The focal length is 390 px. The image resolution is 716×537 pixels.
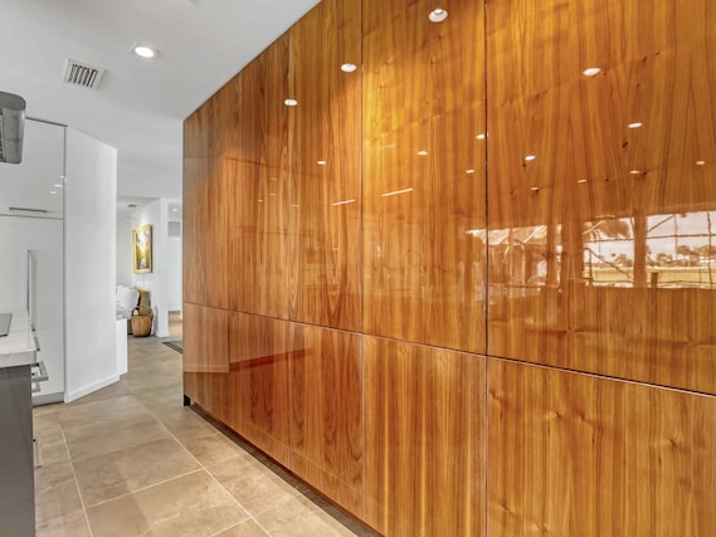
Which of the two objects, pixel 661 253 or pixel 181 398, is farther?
pixel 181 398

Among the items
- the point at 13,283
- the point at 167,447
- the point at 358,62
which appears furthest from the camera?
the point at 13,283

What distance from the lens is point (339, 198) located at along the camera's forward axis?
1949 millimetres

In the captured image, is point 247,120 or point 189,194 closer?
point 247,120

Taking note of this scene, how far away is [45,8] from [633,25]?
267 centimetres

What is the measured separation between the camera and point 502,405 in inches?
51.8

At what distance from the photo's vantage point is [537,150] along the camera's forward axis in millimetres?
1233

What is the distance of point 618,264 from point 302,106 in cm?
174

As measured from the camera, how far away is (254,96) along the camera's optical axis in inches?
102

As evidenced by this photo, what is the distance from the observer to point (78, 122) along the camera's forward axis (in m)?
3.61

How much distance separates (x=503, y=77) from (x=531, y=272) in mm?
648

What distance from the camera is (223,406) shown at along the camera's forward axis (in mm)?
3026

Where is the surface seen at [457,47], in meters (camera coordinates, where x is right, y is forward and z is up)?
(0.36, 1.44, 0.80)

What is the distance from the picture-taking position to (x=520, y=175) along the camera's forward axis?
127cm

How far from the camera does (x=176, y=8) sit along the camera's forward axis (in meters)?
2.04

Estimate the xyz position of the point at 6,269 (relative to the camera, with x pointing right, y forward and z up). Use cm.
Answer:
(-310, 338, -1)

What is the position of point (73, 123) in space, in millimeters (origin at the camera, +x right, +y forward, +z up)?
(-2697, 3649, 1371)

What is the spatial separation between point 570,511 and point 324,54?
216 centimetres

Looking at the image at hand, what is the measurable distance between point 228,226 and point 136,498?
179 cm

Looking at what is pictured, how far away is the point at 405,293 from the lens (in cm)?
163

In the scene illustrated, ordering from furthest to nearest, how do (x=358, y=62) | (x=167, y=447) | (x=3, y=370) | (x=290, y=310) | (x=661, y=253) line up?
(x=167, y=447)
(x=290, y=310)
(x=358, y=62)
(x=3, y=370)
(x=661, y=253)

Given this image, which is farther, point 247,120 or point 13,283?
point 13,283

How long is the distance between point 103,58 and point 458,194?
100 inches
